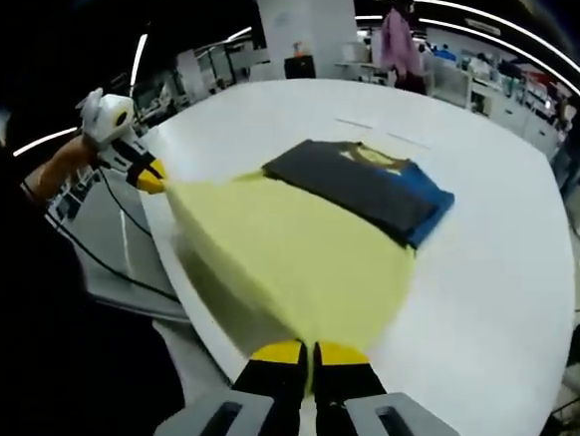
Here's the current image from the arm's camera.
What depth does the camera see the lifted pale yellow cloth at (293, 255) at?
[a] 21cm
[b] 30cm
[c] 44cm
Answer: a
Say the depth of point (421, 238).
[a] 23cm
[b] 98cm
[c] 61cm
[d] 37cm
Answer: a
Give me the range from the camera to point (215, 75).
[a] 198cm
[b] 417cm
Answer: b
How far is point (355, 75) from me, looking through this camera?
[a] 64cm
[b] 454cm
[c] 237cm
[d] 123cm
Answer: c
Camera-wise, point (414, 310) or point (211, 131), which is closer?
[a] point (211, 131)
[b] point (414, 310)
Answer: b
